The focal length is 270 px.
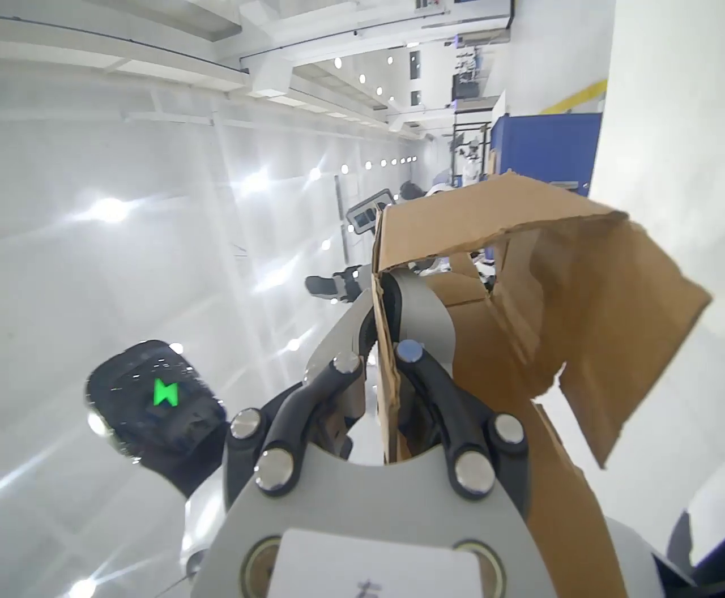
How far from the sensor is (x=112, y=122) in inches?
110.18

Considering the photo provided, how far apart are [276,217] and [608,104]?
16.025 ft

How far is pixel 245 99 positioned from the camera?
13.752 feet

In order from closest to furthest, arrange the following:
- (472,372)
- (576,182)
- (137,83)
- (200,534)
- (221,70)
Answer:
(472,372) → (200,534) → (576,182) → (137,83) → (221,70)

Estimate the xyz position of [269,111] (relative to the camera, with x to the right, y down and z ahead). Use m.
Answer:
(-1.830, -3.169, 4.632)

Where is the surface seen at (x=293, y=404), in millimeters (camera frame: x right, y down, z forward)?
(-22, 32, 75)

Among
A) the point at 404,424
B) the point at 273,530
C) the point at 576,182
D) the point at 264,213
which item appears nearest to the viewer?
the point at 273,530

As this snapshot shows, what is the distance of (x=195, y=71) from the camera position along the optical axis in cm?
318.8

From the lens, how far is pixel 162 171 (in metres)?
3.279

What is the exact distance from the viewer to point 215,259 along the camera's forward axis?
12.767 feet

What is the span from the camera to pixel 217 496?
0.350 m

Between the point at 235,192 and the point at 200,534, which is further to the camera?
the point at 235,192

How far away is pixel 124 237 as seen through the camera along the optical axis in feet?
9.718

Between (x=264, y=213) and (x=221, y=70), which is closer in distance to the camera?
(x=221, y=70)

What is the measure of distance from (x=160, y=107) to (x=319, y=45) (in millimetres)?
2417

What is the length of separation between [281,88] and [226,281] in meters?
3.028

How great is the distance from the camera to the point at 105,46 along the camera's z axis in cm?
237.2

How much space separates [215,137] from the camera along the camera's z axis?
385.8 cm

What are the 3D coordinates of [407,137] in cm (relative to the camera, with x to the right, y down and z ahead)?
(96.7, -428.3, 755.9)

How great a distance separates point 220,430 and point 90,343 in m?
3.637

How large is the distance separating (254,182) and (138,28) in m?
2.244

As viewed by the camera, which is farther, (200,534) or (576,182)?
(576,182)

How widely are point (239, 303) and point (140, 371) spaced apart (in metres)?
4.159
